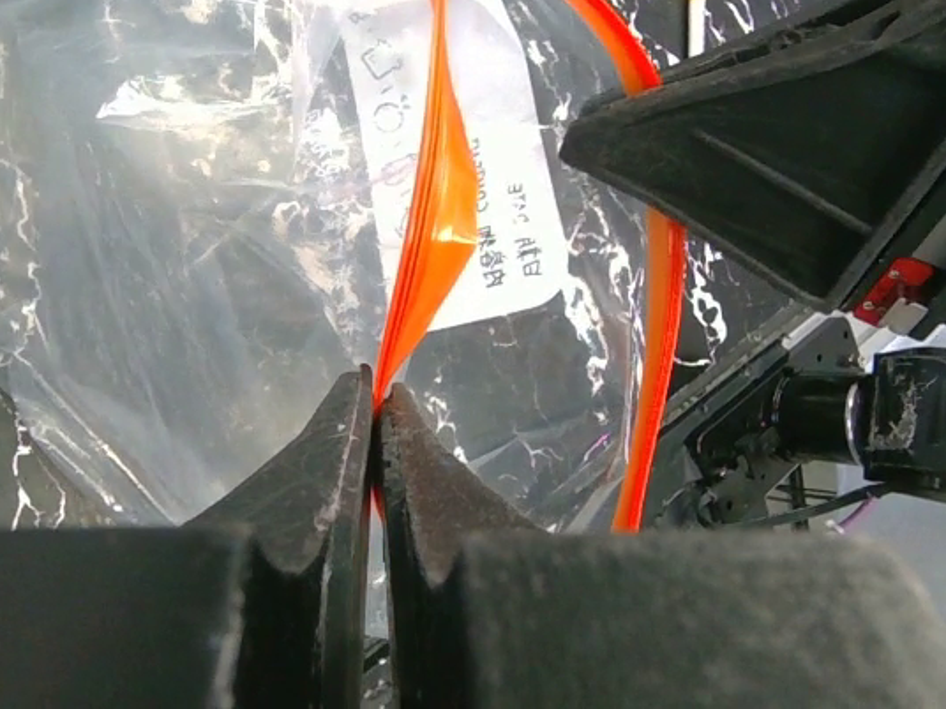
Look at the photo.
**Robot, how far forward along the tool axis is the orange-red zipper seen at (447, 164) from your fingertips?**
About 2.1 cm.

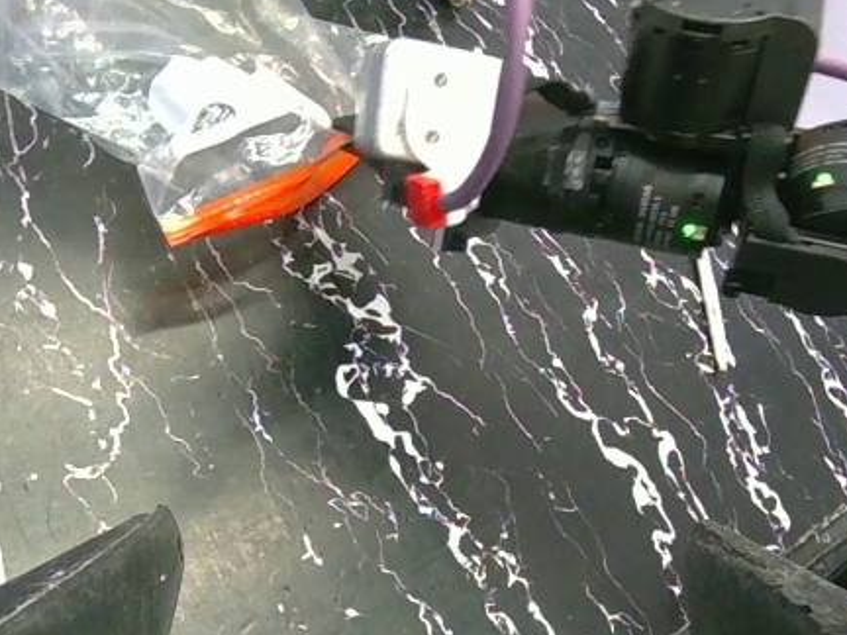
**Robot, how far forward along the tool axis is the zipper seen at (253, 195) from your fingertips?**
About 26.6 cm.

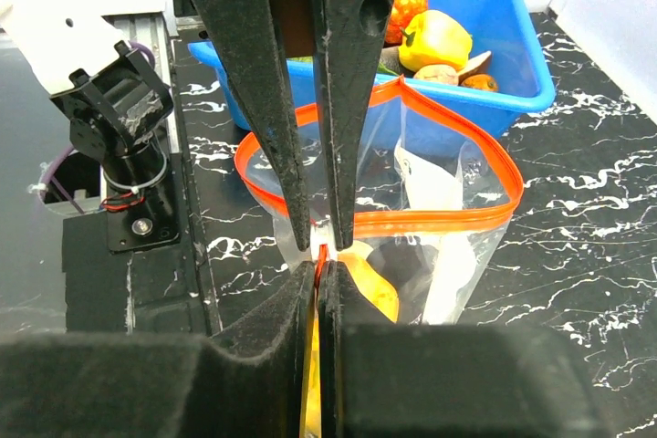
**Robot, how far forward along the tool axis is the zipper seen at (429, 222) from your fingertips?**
About 2.6 cm.

